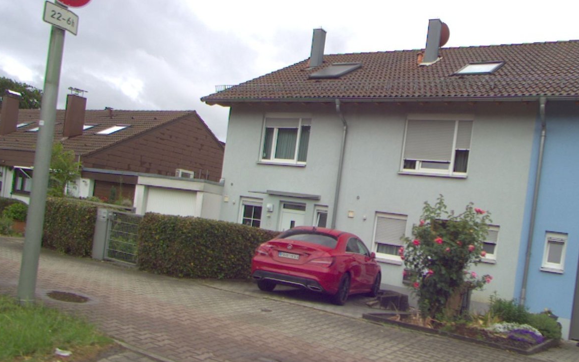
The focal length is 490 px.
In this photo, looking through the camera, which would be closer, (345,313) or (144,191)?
(345,313)

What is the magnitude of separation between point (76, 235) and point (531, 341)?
379 inches

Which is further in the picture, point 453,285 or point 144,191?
point 144,191

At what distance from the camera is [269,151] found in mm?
16920

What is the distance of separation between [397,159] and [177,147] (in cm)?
1523

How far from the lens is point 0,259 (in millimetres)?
9471

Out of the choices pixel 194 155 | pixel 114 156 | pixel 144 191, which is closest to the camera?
pixel 144 191

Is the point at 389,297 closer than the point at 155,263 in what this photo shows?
No

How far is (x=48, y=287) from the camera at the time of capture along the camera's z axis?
7402 mm

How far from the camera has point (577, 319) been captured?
34.3 feet

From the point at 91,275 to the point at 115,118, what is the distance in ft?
69.0

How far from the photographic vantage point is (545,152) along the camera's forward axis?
11259 millimetres

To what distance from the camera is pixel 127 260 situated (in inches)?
449

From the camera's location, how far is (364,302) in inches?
415

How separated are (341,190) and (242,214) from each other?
398 centimetres

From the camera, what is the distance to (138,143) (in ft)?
79.9

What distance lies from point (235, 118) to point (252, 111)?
78 cm

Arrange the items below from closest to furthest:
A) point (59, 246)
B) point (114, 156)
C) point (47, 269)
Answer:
point (47, 269) → point (59, 246) → point (114, 156)

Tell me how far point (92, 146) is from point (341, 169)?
13462 millimetres

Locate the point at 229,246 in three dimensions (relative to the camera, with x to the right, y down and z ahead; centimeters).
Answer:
(-123, 133, 1047)

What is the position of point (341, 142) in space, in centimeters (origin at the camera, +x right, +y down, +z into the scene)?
(160, -110, 1478)

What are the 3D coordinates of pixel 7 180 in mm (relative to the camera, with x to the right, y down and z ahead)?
(-13525, 71, 25973)

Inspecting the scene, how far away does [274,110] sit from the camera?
1648 centimetres
